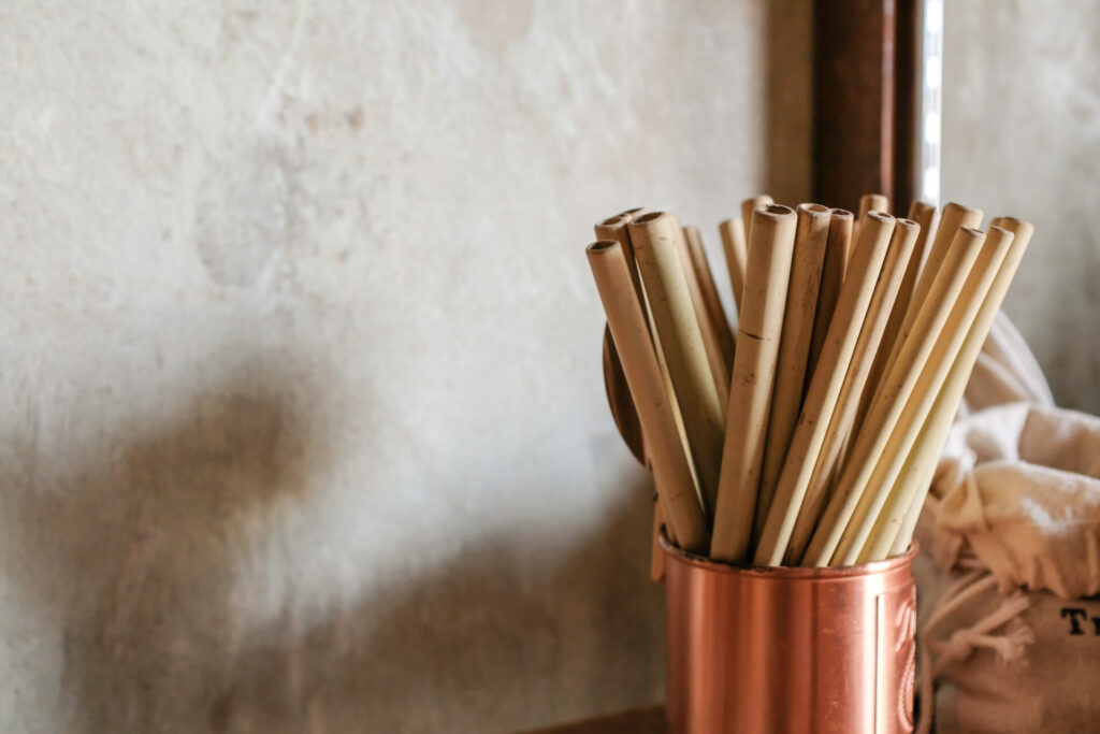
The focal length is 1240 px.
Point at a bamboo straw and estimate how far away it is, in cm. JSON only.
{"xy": [753, 376], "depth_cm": 41.4}
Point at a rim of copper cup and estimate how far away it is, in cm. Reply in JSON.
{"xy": [790, 569], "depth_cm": 42.2}
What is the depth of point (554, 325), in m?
0.587
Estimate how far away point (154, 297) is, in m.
0.494
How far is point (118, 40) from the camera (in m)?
0.484
